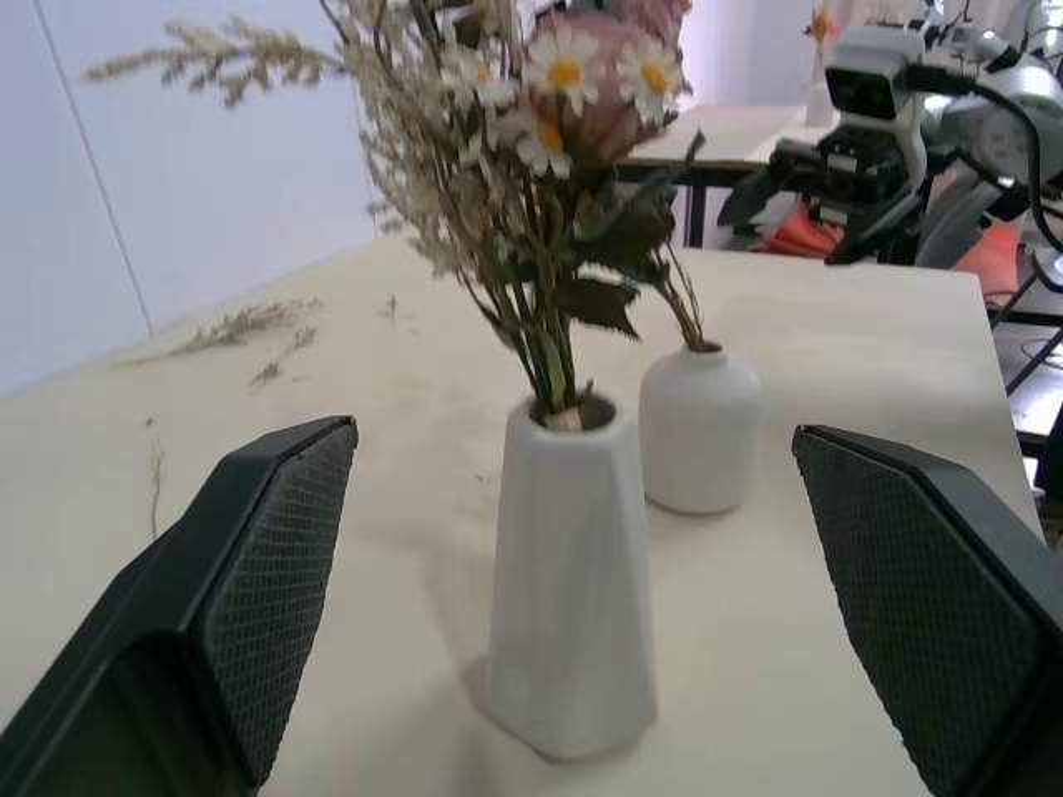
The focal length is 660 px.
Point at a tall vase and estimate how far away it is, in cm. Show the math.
Position in the image: (568, 573)
Opposite edges: (494, 578), (646, 570)
Span in the image = √((646 − 494)² + (578 − 570)²) = 152 px
Real span ≈ 5.1 cm
Depth = focal length × real span ÷ span in the image = 660 × 5.1 ÷ 152 = 22.1 cm
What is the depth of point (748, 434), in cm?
34.2
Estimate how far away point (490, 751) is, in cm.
24.8
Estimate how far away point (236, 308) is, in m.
0.677
